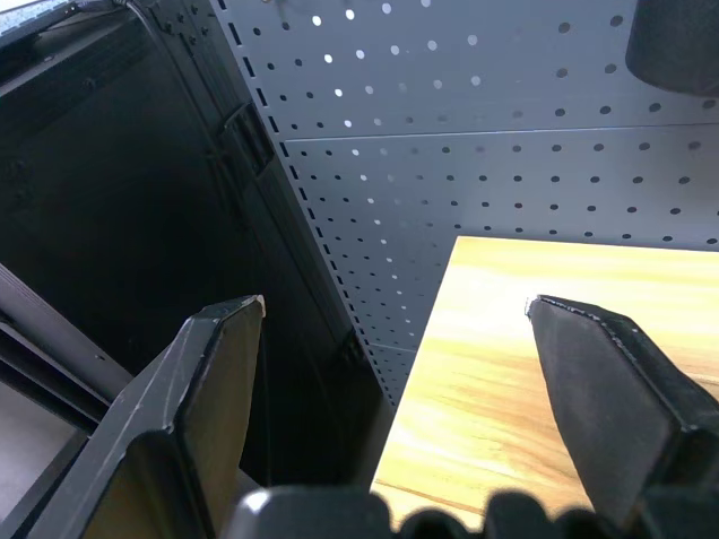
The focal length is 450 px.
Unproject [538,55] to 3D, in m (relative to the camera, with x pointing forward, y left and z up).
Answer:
(0.269, -0.109, 0.130)

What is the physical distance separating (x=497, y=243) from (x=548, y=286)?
66 millimetres

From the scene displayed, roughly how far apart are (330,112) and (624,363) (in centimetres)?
34.3

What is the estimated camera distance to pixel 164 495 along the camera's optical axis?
6.4 centimetres

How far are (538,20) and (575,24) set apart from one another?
0.02 m

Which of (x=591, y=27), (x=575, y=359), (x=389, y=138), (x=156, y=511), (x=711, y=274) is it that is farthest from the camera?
(x=389, y=138)

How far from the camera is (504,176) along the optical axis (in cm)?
34.3

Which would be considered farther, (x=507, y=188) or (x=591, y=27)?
(x=507, y=188)

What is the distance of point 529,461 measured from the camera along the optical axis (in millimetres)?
249

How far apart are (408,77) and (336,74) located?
59 mm

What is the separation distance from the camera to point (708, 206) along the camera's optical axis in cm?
28.7

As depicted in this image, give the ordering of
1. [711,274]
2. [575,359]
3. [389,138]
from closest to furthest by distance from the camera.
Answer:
[575,359] < [711,274] < [389,138]

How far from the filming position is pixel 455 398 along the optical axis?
28.8 centimetres

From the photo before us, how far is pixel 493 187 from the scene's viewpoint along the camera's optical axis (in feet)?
1.16

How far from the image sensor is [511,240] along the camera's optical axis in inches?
14.97

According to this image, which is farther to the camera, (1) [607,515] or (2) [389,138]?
(2) [389,138]

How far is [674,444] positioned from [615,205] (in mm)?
300

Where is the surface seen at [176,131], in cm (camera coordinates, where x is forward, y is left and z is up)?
(49.5, 20.4, 15.4)

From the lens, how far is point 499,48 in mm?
277

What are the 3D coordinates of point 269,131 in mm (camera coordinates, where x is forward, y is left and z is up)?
(419, 84, 130)

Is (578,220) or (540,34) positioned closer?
(540,34)

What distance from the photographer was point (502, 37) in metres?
0.27

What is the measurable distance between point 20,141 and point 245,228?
0.946ft
